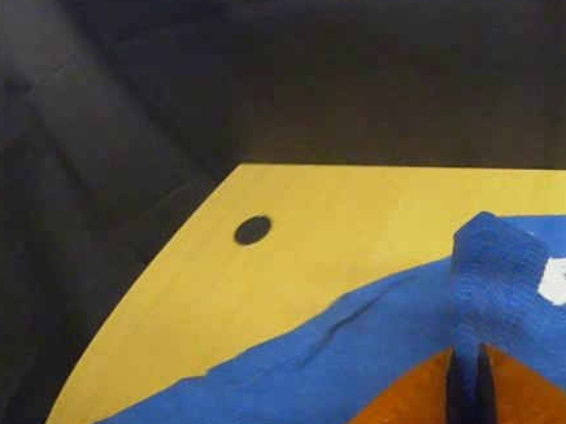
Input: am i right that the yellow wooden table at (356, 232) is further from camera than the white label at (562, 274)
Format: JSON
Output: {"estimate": true}
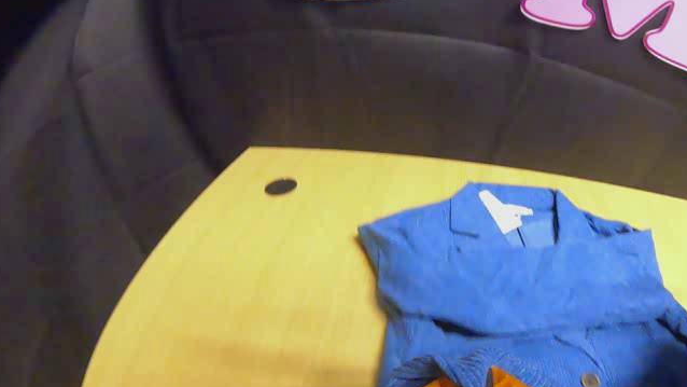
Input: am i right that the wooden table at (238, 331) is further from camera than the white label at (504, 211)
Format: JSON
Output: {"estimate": false}
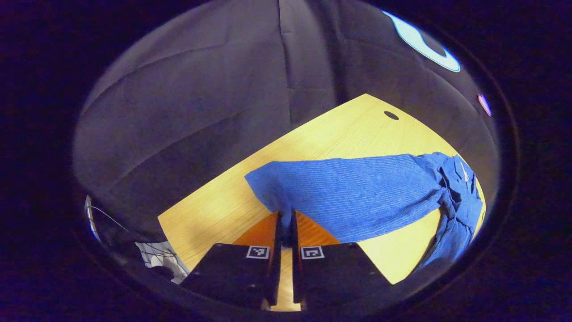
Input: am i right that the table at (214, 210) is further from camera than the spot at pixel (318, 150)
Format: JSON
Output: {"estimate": false}
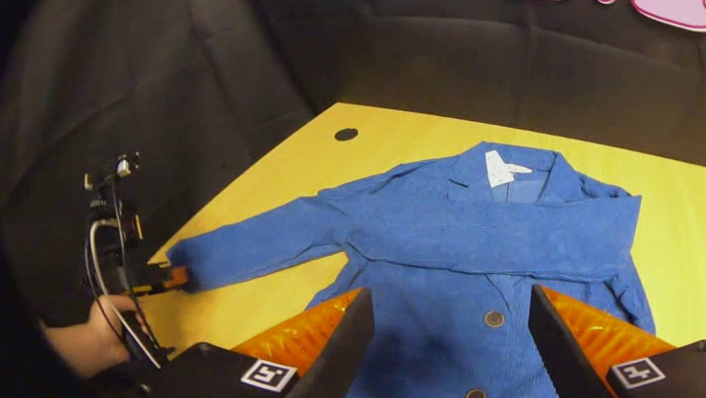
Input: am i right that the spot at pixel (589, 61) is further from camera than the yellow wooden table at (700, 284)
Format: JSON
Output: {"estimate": true}
